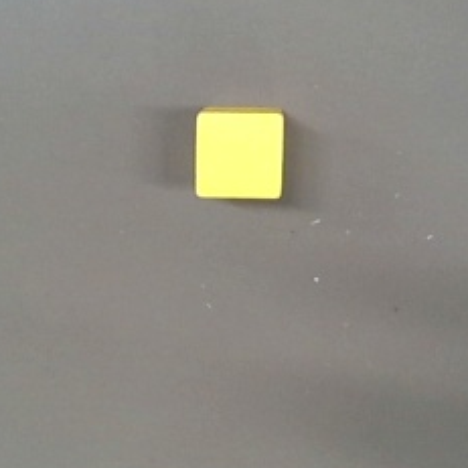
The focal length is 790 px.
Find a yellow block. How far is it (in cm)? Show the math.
Position in the image: (238, 138)
Endpoints: (241, 108), (241, 197)
Size in the image = 197 − 108 = 89 px
Actual size ≈ 5.2 cm
Depth = focal length × actual size / size in the image = 790 × 5.2 / 89 = 46.2 cm
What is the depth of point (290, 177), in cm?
50.4
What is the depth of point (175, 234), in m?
0.517
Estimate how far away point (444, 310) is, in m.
0.518
